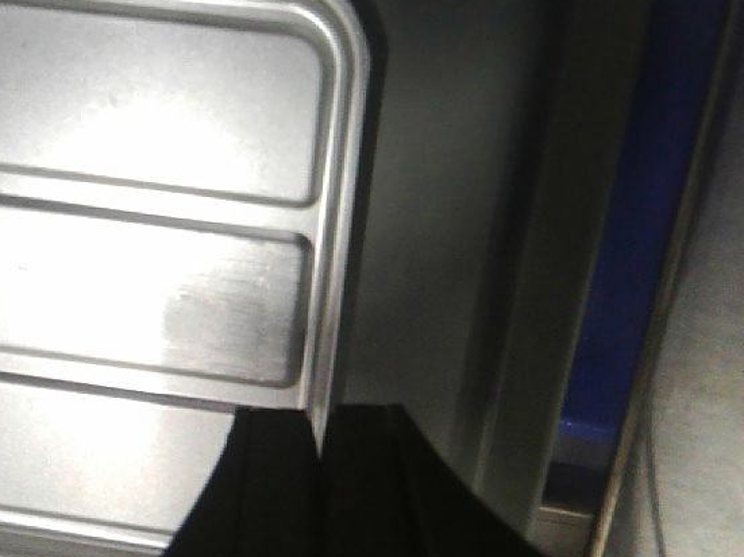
the tray seen at 84,281 lateral displacement from the jaws: 5.4cm left
the tray seen at 84,281 forward offset from the jaw tips along the gripper's pointing direction: 4.7cm
the tray seen at 84,281 height off gripper centerline, wrist view: 1.2cm up
